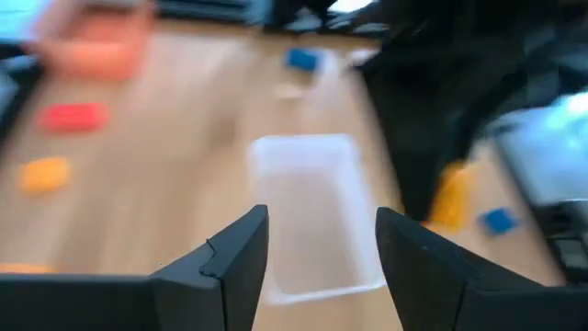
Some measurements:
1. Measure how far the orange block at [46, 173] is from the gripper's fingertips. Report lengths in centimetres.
Close to 38.7 cm.
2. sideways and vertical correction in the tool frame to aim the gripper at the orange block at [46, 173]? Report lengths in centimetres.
You'd move 30.6 cm to the left and 6.8 cm down.
